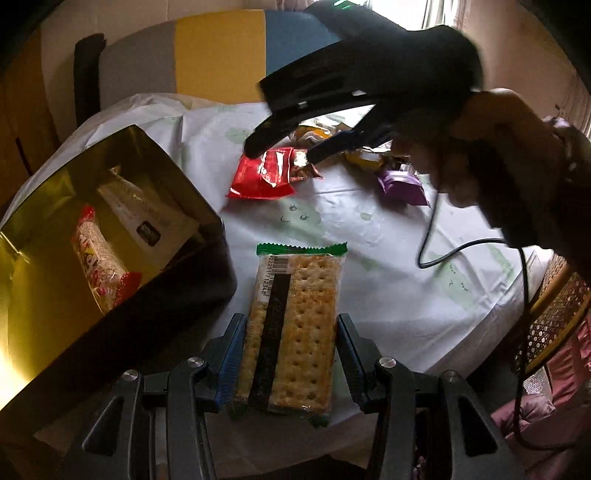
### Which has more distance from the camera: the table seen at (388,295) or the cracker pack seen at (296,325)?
the table

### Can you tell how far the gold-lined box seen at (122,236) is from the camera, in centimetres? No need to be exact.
around 17 centimetres

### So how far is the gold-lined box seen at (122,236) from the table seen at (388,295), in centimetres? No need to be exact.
around 23 centimetres

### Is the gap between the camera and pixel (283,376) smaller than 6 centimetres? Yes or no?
no

